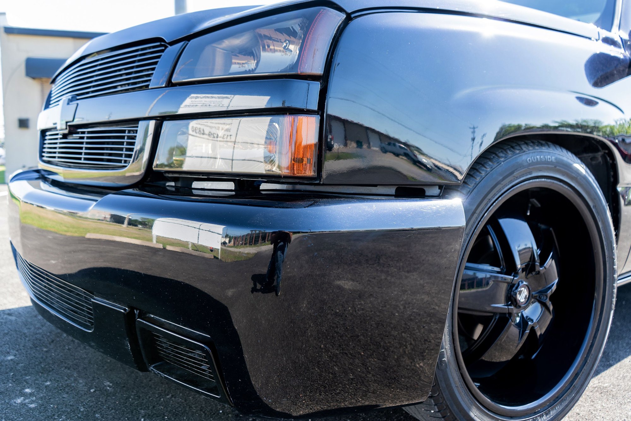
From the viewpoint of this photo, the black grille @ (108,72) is 1890 mm away.
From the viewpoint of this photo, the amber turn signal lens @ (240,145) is 1518 mm away.
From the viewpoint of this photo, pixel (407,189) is 1569 mm away.
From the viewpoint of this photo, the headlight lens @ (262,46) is 1533 mm away.
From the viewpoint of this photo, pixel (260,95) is 1493 mm away.
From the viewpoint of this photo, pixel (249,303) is 1385 mm away.
